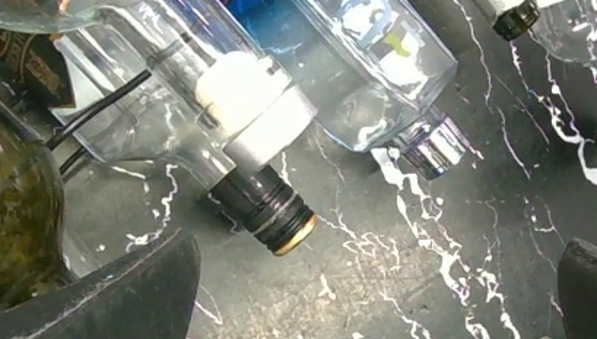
distance from camera to the spot at pixel [241, 291]? No need to be exact.
=> I'd say 36 centimeters.
How far does the camera sit from the spot at pixel [60, 48]? No need to be exact.
=> About 27 centimeters from the camera.
For my depth test, please say which of the spot at pixel [375, 314] and the spot at pixel [38, 48] is the farther object.
=> The spot at pixel [375, 314] is further.
Tell me: the spot at pixel [292, 59] or the spot at pixel [323, 235], which is nearer the camera?
=> The spot at pixel [292, 59] is nearer.
Let me know the depth of the spot at pixel [283, 300]. No need to be exact.
=> I'd estimate 37 centimeters.
Based on this photo, what's the distance between the spot at pixel [60, 48] and the spot at pixel [292, 59]? No need to be exact.
=> Around 11 centimeters, point to point.
